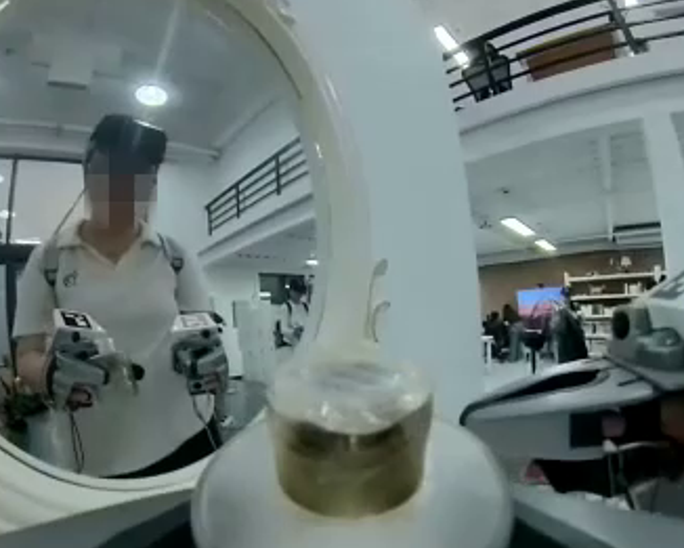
As far as I can tell, the surface at (412, 290) is 0.55 m from the camera.
The camera is separated from the surface at (229, 87) by 0.36 m.
The range from the camera to the surface at (340, 286) is 0.41 m.
From where the picture was taken, the surface at (433, 124) is about 0.76 m away.
